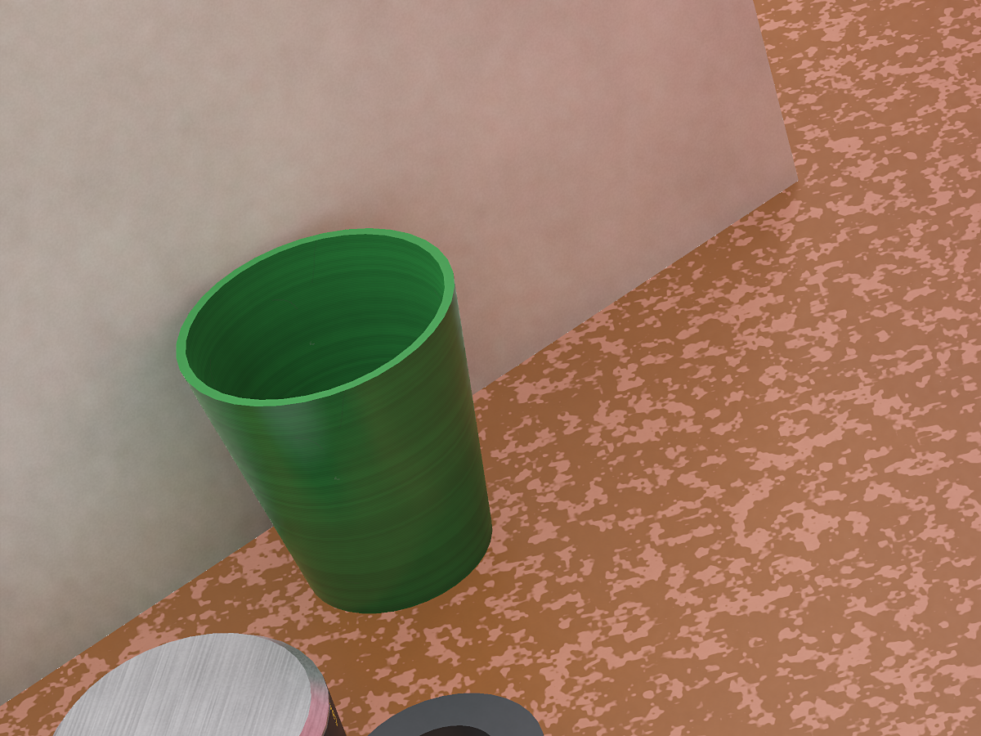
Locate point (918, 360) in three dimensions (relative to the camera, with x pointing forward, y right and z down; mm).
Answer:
(1067, 134, -2)

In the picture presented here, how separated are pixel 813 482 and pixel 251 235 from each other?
18.6cm

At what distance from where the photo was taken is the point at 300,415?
977mm

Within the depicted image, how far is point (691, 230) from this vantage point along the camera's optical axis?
1.14 metres

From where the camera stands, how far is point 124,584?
106.0 centimetres

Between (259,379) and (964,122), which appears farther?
(964,122)

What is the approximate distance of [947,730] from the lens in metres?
0.93

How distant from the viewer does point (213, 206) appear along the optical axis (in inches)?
40.47

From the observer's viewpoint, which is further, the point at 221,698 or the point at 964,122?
the point at 964,122

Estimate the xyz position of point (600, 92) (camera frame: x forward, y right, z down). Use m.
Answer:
(1.099, 0.035, -0.089)

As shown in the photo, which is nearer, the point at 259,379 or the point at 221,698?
the point at 221,698

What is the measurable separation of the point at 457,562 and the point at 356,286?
0.09 metres

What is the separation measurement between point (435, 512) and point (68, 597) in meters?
0.12

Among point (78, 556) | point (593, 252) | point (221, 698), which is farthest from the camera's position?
point (593, 252)

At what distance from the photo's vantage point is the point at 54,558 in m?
1.04

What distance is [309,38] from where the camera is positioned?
1.03m

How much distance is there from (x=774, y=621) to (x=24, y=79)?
0.27 metres

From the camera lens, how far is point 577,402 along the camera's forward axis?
43.15 inches

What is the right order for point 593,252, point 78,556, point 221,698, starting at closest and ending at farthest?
point 221,698
point 78,556
point 593,252

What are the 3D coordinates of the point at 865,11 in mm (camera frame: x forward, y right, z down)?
(1241, 136, -130)

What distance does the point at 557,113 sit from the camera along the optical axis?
1.09 meters

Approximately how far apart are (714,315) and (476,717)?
210 millimetres
